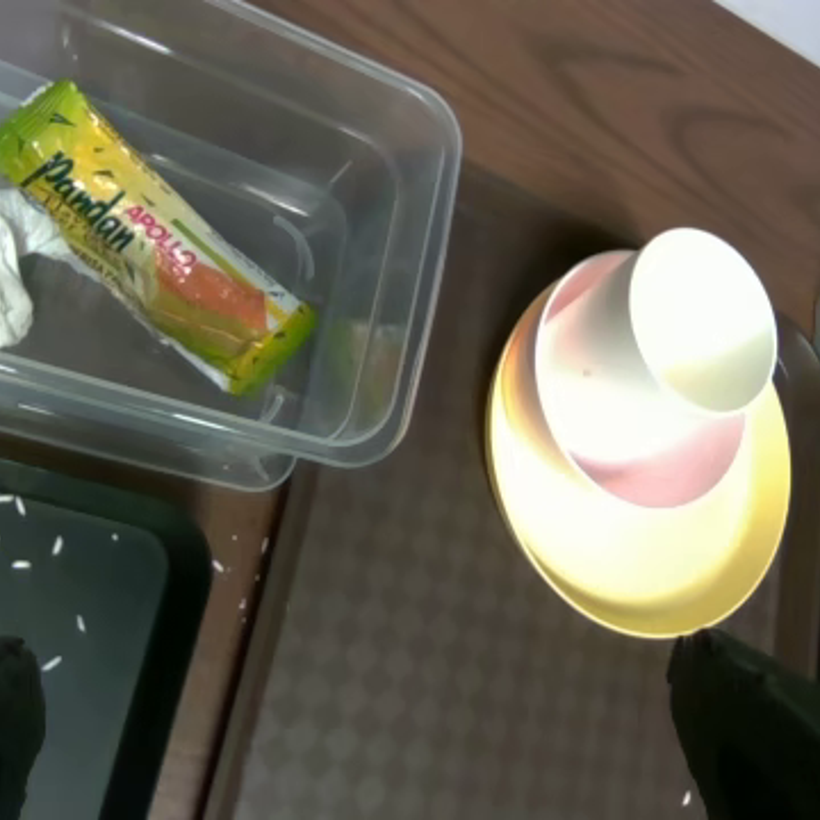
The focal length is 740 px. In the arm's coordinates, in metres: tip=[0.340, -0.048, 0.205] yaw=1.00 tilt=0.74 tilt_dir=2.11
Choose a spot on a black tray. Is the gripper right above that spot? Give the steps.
Black tray: at (126, 579)
Spot straight below the gripper: (141, 592)
Offset right in the image ≈ -0.007 m
Offset up in the image ≈ 0.005 m
Image right, in the arm's axes = (cos(yaw), sin(yaw)) = (cos(1.00), sin(1.00)) = (0.540, 0.841)
Image up, in the arm's axes = (-sin(yaw), cos(yaw)) = (-0.841, 0.540)
Move = offset right · image right + offset up · image up = -0.007 · (0.540, 0.841) + 0.005 · (-0.841, 0.540) = (-0.008, -0.003) m
New position = tip + move = (0.340, -0.048) + (-0.008, -0.003) = (0.332, -0.051) m
Distance to move = √((-0.008)² + (-0.003)²) = 0.009 m
Lined up (within 0.02 m)? 0.009 < 0.02, so yes
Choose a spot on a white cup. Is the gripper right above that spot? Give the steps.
White cup: at (657, 331)
Spot straight below the gripper: (141, 592)
Offset right in the image ≈ 0.182 m
Offset up in the image ≈ 0.104 m
Image right, in the arm's axes = (cos(yaw), sin(yaw)) = (cos(1.00), sin(1.00)) = (0.540, 0.841)
Image up, in the arm's axes = (-sin(yaw), cos(yaw)) = (-0.841, 0.540)
Move = offset right · image right + offset up · image up = 0.182 · (0.540, 0.841) + 0.104 · (-0.841, 0.540) = (0.011, 0.209) m
New position = tip + move = (0.340, -0.048) + (0.011, 0.209) = (0.351, 0.161) m
Distance to move = √(0.011² + 0.209²) = 0.209 m
Lined up (within 0.02 m)? 0.209 ≥ 0.02, so no
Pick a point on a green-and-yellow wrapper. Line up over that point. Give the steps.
Green-and-yellow wrapper: at (201, 294)
Spot straight below the gripper: (141, 592)
Offset right in the image ≈ 0.013 m
Offset up in the image ≈ 0.118 m
Image right, in the arm's axes = (cos(yaw), sin(yaw)) = (cos(1.00), sin(1.00)) = (0.540, 0.841)
Image up, in the arm's axes = (-sin(yaw), cos(yaw)) = (-0.841, 0.540)
Move = offset right · image right + offset up · image up = 0.013 · (0.540, 0.841) + 0.118 · (-0.841, 0.540) = (-0.092, 0.075) m
New position = tip + move = (0.340, -0.048) + (-0.092, 0.075) = (0.248, 0.027) m
Distance to move = √((-0.092)² + 0.075²) = 0.119 m
Lined up already (within 0.02 m)? 0.119 ≥ 0.02, so no
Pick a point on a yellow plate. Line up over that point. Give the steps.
Yellow plate: at (657, 570)
Spot straight below the gripper: (141, 592)
Offset right in the image ≈ 0.251 m
Offset up in the image ≈ 0.009 m
Image right, in the arm's axes = (cos(yaw), sin(yaw)) = (cos(1.00), sin(1.00)) = (0.540, 0.841)
Image up, in the arm's axes = (-sin(yaw), cos(yaw)) = (-0.841, 0.540)
Move = offset right · image right + offset up · image up = 0.251 · (0.540, 0.841) + 0.009 · (-0.841, 0.540) = (0.128, 0.216) m
New position = tip + move = (0.340, -0.048) + (0.128, 0.216) = (0.468, 0.168) m
Distance to move = √(0.128² + 0.216²) = 0.251 m
Lined up already (within 0.02 m)? 0.251 ≥ 0.02, so no
